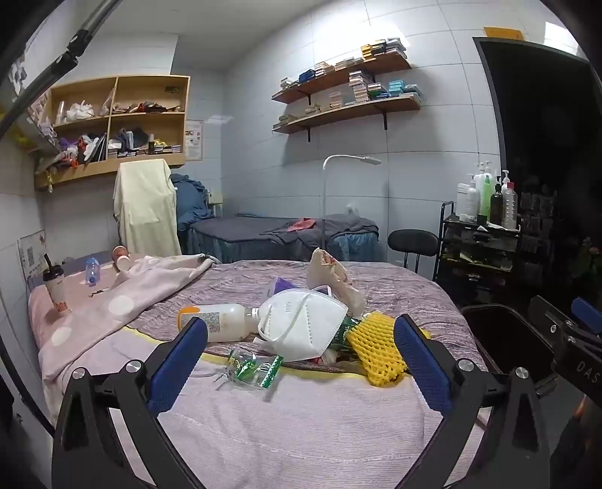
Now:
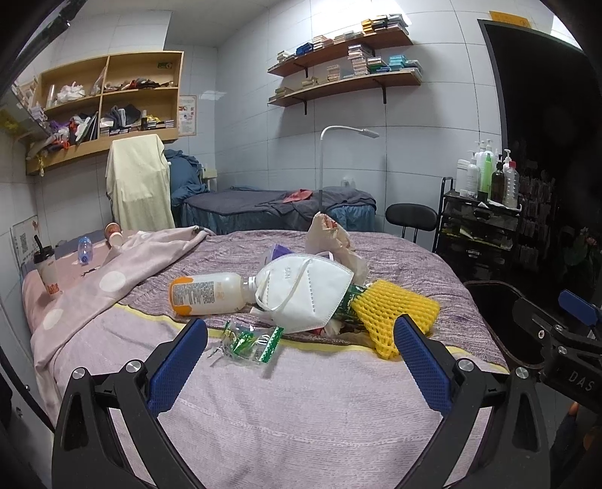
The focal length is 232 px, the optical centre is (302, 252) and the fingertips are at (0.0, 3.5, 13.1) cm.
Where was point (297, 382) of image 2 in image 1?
[295, 405]
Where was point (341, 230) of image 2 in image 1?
[339, 265]
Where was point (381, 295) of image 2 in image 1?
[374, 327]
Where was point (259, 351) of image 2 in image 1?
[260, 377]
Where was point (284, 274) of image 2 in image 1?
[284, 308]
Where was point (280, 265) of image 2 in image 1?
[281, 299]
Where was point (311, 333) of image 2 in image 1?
[309, 362]
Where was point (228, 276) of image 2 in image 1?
[233, 307]
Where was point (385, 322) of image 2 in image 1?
[376, 353]
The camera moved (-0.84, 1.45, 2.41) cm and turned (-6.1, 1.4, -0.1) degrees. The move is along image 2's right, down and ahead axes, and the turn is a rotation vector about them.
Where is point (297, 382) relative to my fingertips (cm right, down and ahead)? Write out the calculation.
In image 1: (295, 405)
Lens distortion: too large to triangulate
Depth by eye ≈ 19.5 cm
Right of the camera ≈ -0.4 cm
Down from the camera ≈ 12.3 cm
Offset = (right, down, depth) - fingertips = (-0.4, 12.3, 19.5) - (0.0, 3.5, 13.1) = (-0.4, 8.8, 6.4) cm
Between the fingers? no
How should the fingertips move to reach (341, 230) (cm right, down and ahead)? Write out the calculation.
In image 1: (339, 265)
Lens distortion: too large to triangulate
Depth by eye ≈ 33.6 cm
Right of the camera = (x - centre x) * depth / focal length = (341 - 302) * 33.6 / 232 = 5.6 cm
Down from the camera = (y - centre y) * depth / focal length = (230 - 252) * 33.6 / 232 = -3.2 cm
Offset = (right, down, depth) - fingertips = (5.6, -3.2, 33.6) - (0.0, 3.5, 13.1) = (5.6, -6.7, 20.5) cm
Between the fingers? no
